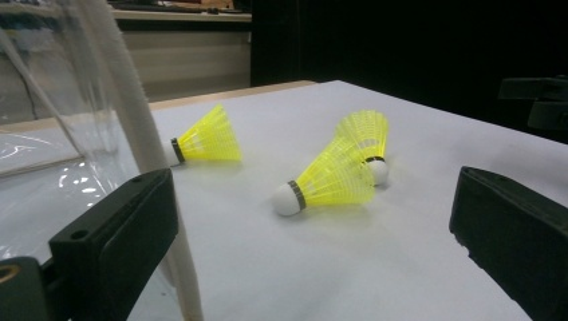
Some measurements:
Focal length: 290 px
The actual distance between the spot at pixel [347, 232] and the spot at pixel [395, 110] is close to 14 inches.
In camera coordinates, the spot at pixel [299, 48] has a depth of 56 inches.
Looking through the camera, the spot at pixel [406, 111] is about 21 inches away.
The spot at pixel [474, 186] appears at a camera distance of 3 inches.
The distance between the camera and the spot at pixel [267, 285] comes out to 7 inches.
